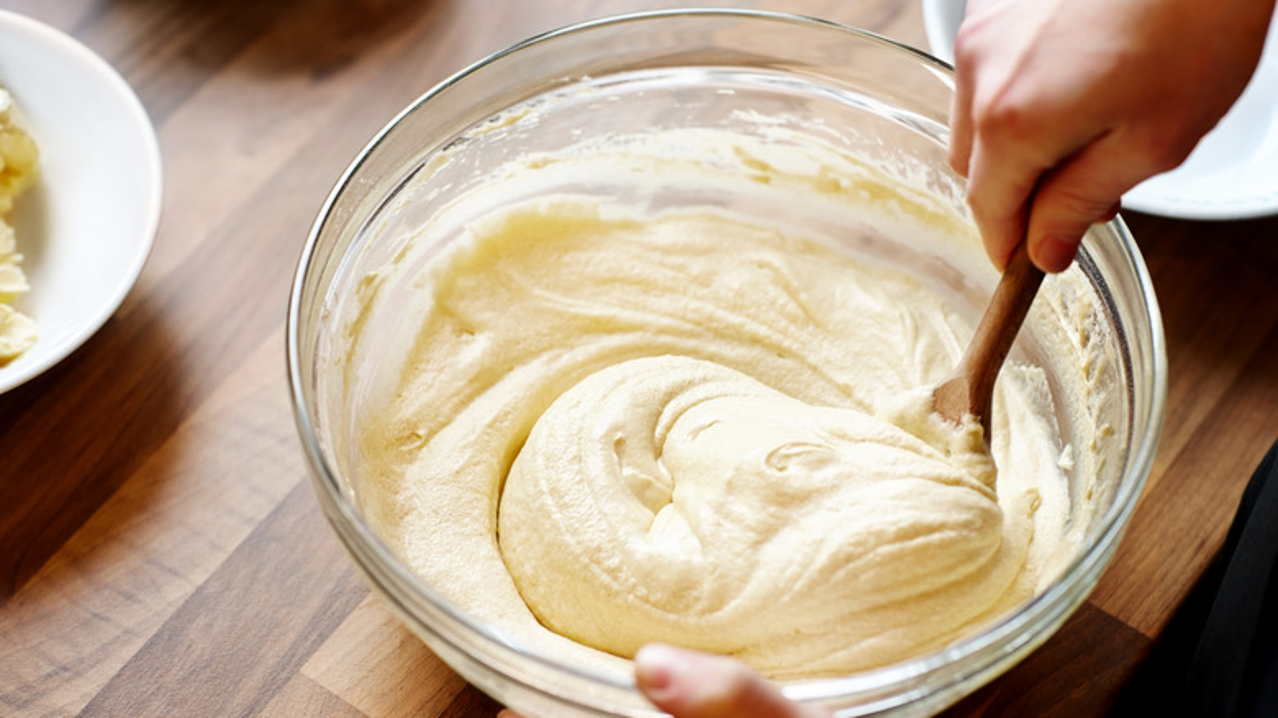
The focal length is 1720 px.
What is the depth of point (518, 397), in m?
0.563
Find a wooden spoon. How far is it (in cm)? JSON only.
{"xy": [990, 345], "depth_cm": 51.9}
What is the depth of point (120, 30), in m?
0.661
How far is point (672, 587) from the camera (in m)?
0.505
